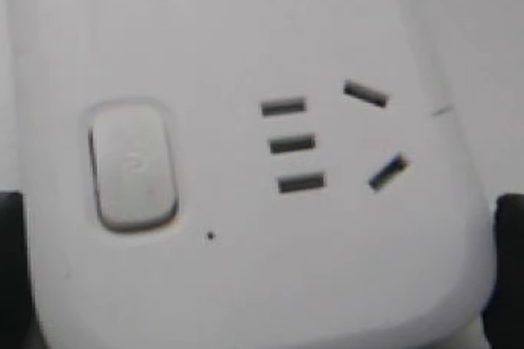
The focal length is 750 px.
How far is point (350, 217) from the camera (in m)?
0.112
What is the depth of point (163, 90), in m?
0.116
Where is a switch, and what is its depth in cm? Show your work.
Location: (131, 147)
Endpoints: (123, 103), (141, 229)
Span in the image = sqrt((141 - 123)^2 + (229 - 103)^2) = 127 px
Actual span: about 1.9 cm
Depth = focal length * actual span / span in the image = 750 * 1.9 / 127 = 11.2 cm
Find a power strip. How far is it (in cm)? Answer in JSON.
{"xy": [255, 211], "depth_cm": 11.0}
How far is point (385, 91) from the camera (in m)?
0.123
